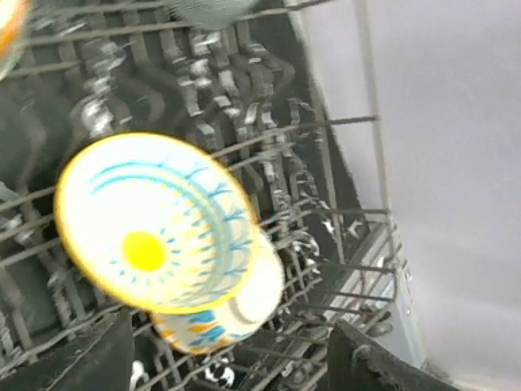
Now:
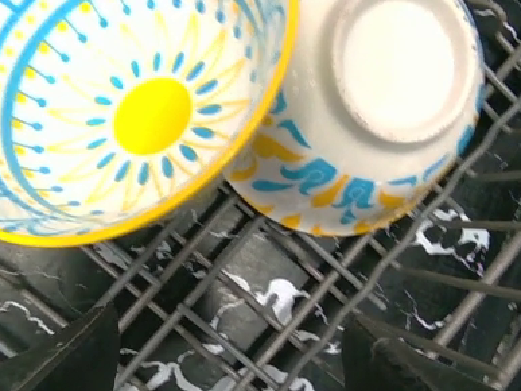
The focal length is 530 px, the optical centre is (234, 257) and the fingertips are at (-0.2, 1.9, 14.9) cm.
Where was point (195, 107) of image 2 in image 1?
[165, 266]
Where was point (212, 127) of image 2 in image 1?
[165, 280]
